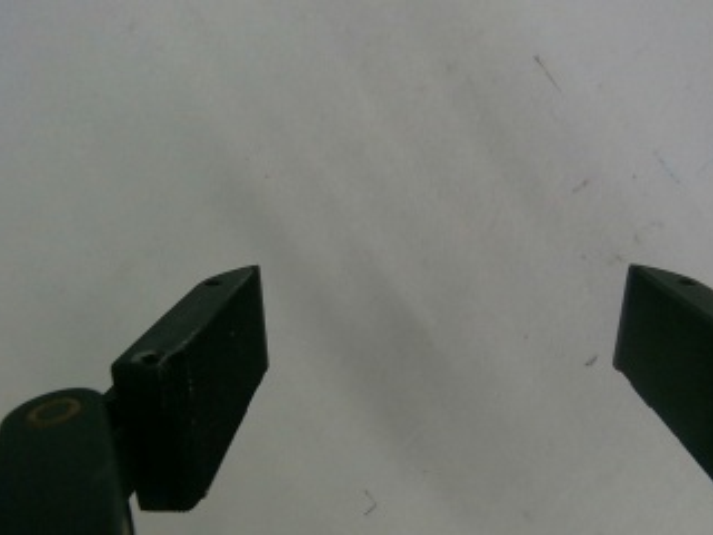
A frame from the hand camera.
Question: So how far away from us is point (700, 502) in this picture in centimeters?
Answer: 15.6 cm.

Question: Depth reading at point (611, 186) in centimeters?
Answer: 15.7 cm.

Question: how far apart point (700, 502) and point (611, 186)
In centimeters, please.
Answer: 11.3 cm.

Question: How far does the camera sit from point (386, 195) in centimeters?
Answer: 16.0 cm.

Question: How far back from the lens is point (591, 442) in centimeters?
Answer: 15.7 cm.

